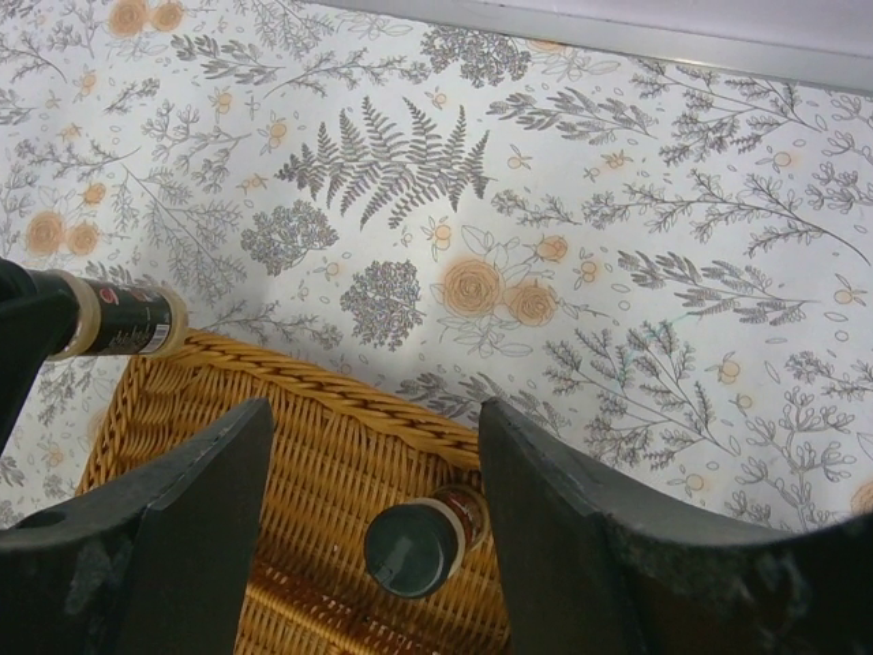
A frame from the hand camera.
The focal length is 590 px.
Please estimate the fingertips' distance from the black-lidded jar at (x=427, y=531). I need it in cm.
approximately 13.1 cm
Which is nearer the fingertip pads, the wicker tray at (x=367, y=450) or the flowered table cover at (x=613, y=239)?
the wicker tray
